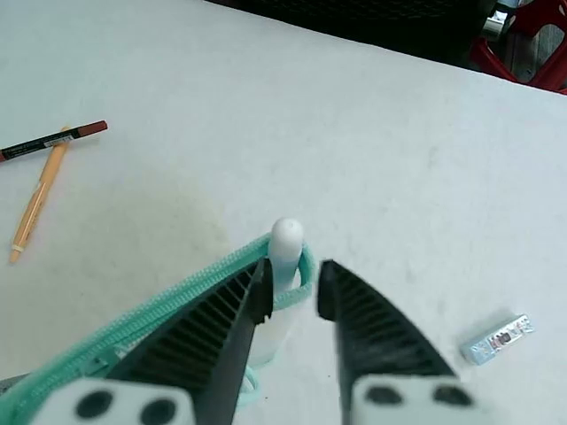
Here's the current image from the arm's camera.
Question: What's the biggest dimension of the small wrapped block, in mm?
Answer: 67

